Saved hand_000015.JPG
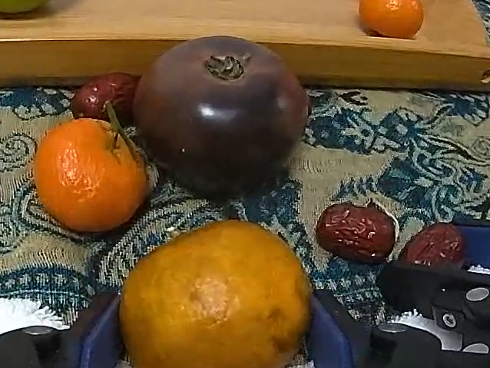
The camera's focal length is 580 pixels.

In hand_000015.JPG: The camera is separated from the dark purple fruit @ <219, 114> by 200 millimeters.
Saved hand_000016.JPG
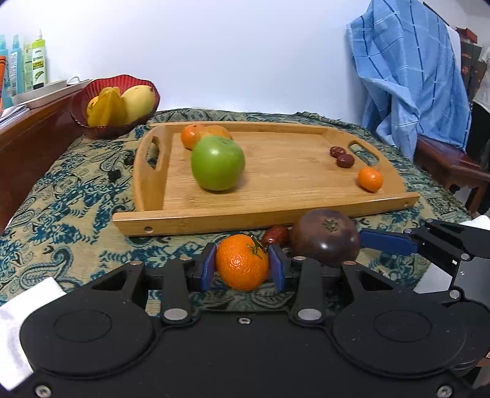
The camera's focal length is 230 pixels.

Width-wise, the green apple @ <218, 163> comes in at 57 millimeters.
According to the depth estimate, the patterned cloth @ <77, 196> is 242 millimeters from the camera.
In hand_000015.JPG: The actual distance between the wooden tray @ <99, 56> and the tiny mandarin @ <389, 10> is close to 165 millimeters.
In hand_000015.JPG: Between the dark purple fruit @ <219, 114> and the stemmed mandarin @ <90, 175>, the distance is 50 millimeters.
